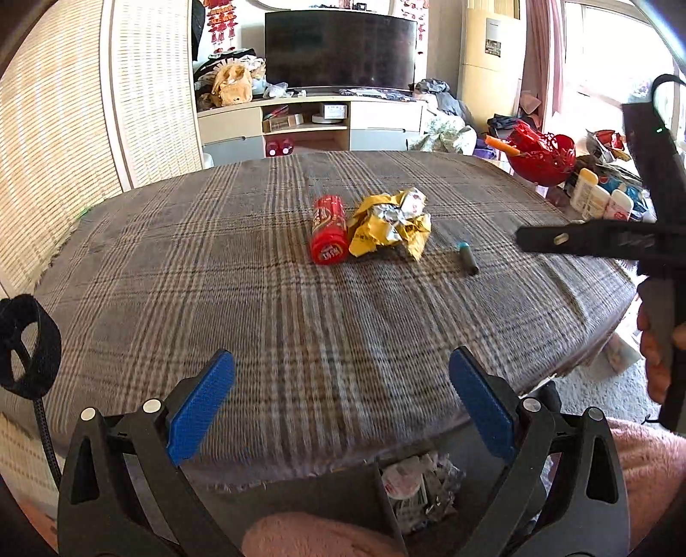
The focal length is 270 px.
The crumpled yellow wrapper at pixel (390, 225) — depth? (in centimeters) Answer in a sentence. From where the picture was taken, the crumpled yellow wrapper at pixel (390, 225) is about 22.6cm away.
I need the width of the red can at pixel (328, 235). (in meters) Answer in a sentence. The real width of the red can at pixel (328, 235) is roughly 0.032m.
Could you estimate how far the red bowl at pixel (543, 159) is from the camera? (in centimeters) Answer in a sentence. The camera sees the red bowl at pixel (543, 159) at a depth of 43.3cm.
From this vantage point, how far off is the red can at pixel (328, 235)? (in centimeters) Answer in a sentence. The camera is separated from the red can at pixel (328, 235) by 23.3cm.
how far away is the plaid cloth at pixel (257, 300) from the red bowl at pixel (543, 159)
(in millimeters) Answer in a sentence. The actual distance between the red bowl at pixel (543, 159) and the plaid cloth at pixel (257, 300) is close to 642mm.
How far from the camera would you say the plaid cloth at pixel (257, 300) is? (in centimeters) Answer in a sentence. The plaid cloth at pixel (257, 300) is at a depth of 20.7cm.
